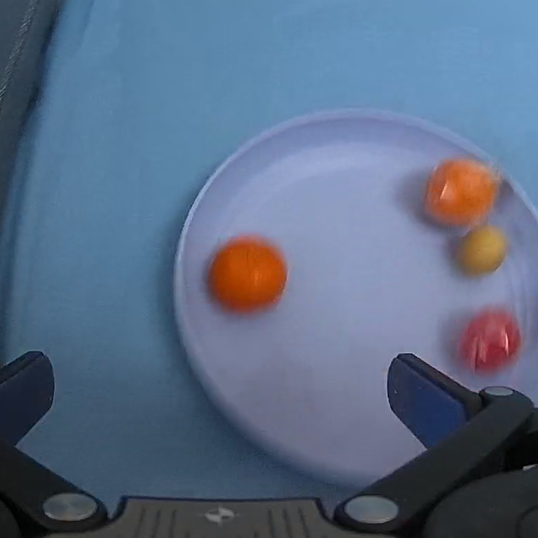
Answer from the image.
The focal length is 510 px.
In the picture, is moving to the small yellow fruit near (481,248) from the centre a move towards or away from the left edge?

away from

With the camera turning leftward, would whatever is at the centre of the current view leave the shot earlier or later than the red wrapped fruit near (488,339)?

later

